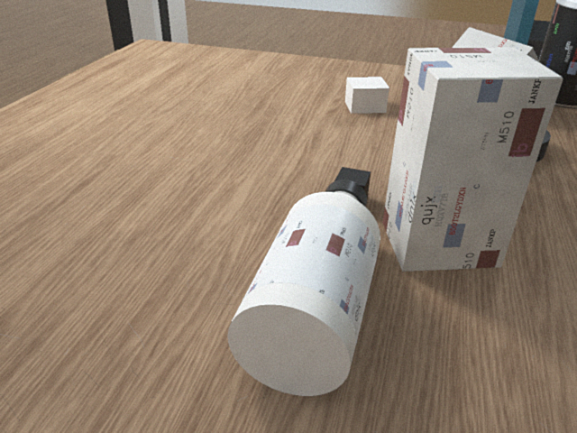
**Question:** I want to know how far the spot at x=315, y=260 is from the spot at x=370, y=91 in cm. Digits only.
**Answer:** 34

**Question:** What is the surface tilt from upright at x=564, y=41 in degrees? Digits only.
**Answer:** 0

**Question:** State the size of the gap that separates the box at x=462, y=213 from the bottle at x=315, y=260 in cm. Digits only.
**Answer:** 2

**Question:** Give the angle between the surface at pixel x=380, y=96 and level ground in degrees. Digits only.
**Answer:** 90

